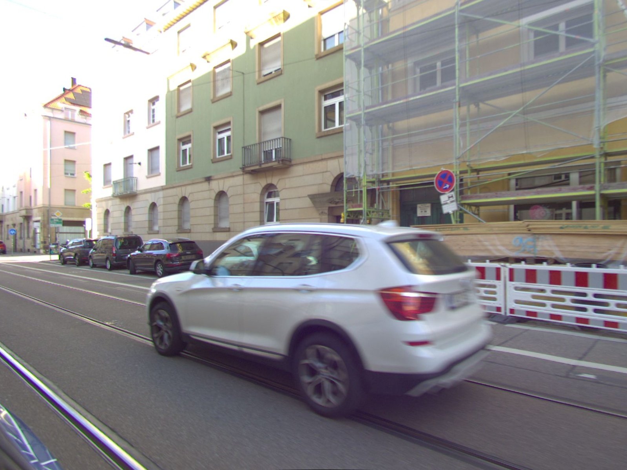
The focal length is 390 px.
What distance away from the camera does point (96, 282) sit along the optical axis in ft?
53.4

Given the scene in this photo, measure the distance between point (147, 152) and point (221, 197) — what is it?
29.8 feet

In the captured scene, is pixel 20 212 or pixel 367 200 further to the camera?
pixel 20 212

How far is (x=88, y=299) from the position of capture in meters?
10.7

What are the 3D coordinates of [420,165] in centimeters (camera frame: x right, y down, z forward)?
(358, -224, 1288)

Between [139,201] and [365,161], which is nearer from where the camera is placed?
[365,161]

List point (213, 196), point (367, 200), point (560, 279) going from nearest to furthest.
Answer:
1. point (560, 279)
2. point (367, 200)
3. point (213, 196)

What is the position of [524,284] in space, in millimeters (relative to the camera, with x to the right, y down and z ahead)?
(1397, 319, 2543)

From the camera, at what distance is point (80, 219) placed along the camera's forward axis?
46.4m

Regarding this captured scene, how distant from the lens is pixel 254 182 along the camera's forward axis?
18822 mm

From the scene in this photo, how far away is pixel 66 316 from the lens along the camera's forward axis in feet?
27.7

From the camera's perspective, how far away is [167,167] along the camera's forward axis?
24769 millimetres

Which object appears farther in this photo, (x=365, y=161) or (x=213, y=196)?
(x=213, y=196)

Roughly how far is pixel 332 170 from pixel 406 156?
3.31 meters

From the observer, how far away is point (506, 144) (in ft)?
36.3

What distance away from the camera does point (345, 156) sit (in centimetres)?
1499

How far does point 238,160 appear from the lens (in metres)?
19.8

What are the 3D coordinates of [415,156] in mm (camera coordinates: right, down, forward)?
(3452, -2570, 13003)

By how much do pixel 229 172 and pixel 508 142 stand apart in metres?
13.6

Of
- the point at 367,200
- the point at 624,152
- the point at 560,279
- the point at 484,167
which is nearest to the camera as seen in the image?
the point at 560,279

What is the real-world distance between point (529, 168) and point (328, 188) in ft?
24.2

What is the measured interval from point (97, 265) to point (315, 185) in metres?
13.7

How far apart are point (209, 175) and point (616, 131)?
59.0ft
